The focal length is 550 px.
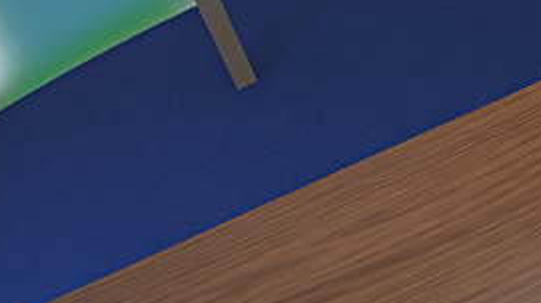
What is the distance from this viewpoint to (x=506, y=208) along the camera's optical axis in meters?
0.383

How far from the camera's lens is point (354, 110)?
221.2cm

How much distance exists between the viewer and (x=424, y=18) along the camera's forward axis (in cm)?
269.2

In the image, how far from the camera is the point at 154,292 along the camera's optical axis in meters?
0.456

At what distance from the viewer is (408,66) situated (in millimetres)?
2346

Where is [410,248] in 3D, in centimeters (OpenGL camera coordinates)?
(10.3, -7.0, -38.9)

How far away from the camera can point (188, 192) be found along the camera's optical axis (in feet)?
7.161

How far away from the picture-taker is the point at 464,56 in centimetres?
224.7

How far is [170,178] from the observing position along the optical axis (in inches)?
91.70

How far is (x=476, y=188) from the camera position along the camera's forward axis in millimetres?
412

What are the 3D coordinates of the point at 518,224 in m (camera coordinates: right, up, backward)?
(0.180, -0.049, -0.366)

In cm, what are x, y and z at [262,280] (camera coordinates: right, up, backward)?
(-0.6, -10.1, -42.0)
